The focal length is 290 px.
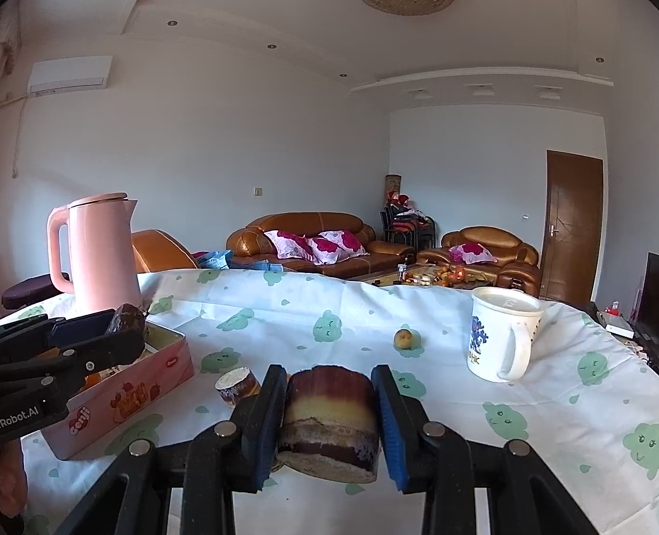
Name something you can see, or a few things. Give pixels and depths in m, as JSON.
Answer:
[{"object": "tin", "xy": [133, 393], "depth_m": 0.214}, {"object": "white mug", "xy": [499, 341], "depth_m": 0.278}, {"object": "small yellow fruit", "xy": [403, 339], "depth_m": 0.376}, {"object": "round table", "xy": [561, 398], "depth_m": 0.223}, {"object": "chestnut", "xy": [126, 317], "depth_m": 0.145}]

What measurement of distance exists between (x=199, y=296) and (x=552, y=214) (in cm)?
429.7

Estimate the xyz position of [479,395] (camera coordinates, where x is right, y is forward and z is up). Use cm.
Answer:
(16.5, 26.5, -13.5)

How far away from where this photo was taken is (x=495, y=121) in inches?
135.26

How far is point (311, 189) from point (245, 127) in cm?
116.8

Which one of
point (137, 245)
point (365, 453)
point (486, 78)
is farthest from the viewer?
point (486, 78)

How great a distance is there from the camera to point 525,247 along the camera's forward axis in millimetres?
3105

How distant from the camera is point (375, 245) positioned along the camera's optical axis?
370.5cm

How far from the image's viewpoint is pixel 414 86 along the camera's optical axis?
3466 millimetres

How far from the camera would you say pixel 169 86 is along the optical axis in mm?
2091

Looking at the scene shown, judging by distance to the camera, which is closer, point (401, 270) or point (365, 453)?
point (365, 453)

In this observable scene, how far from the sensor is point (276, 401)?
92mm

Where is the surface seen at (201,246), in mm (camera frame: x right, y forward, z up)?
(-1247, 2654, 229)

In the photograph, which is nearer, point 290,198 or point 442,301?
point 442,301

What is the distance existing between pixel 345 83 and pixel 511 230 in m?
3.167

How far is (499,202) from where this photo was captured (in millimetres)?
3605

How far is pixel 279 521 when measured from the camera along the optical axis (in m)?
0.129

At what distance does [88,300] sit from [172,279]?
0.185 m
